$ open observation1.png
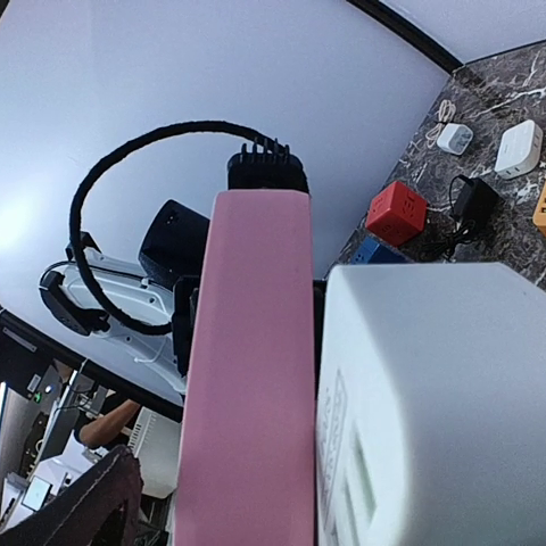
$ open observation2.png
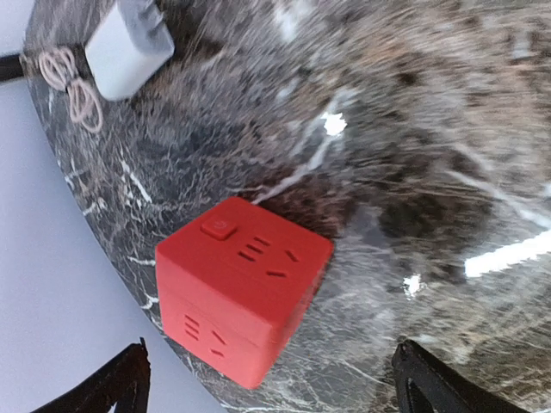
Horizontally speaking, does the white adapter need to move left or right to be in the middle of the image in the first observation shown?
Left
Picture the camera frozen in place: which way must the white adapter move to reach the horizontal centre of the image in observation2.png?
Right
